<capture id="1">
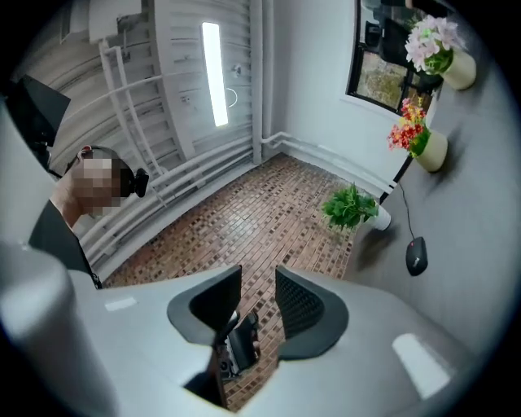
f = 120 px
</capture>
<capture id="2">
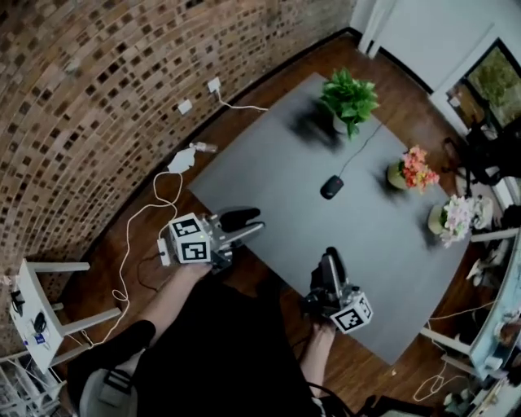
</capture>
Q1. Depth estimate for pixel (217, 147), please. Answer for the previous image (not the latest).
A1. approximately 1.65 m

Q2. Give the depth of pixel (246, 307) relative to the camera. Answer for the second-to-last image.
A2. approximately 0.88 m

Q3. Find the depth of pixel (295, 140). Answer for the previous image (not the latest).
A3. approximately 2.10 m

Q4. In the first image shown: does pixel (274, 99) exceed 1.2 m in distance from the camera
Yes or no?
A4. yes

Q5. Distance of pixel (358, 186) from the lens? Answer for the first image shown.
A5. approximately 1.99 m

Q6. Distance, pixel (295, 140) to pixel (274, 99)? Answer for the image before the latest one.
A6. approximately 0.95 m

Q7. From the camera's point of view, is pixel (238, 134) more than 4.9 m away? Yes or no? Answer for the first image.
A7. no

